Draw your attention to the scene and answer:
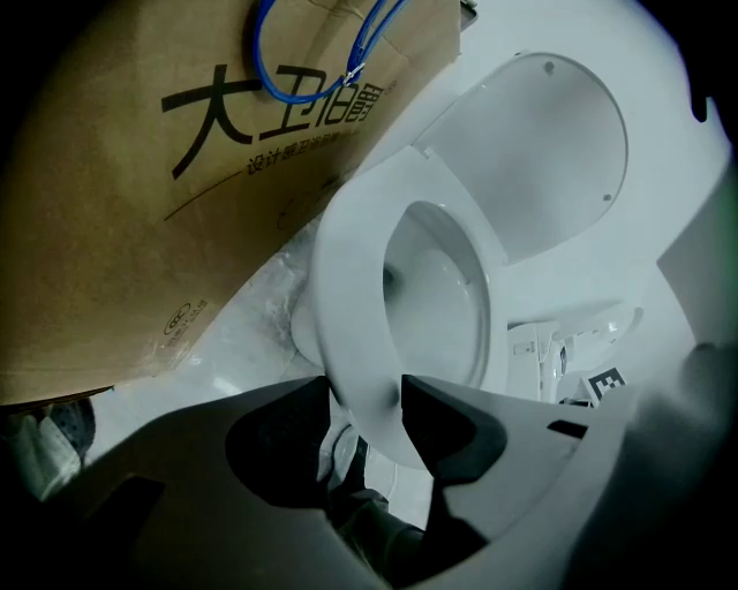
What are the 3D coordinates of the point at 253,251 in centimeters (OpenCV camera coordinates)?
(-24.4, -8.7, 32.7)

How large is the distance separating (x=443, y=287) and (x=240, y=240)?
16.10 inches

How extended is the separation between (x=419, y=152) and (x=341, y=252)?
0.278 metres

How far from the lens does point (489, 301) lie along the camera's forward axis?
27.9 cm

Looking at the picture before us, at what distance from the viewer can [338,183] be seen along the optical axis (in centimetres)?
50.4

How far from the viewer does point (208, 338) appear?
33.4 cm

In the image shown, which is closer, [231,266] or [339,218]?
[339,218]

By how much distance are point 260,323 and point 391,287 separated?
14.36 inches

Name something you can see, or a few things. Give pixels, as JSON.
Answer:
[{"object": "bowl", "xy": [444, 305]}]

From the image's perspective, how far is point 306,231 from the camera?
1.811 ft

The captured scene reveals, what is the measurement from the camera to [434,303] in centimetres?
37.7

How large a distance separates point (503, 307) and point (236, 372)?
0.611 metres

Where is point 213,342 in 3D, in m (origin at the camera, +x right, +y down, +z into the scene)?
(-0.382, 0.124, 0.340)

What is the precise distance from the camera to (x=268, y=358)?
15.78 inches

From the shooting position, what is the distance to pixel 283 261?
0.486 m

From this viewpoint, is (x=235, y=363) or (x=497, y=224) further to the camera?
(x=235, y=363)

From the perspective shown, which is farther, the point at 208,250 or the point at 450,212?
the point at 450,212

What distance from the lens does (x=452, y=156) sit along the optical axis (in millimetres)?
262
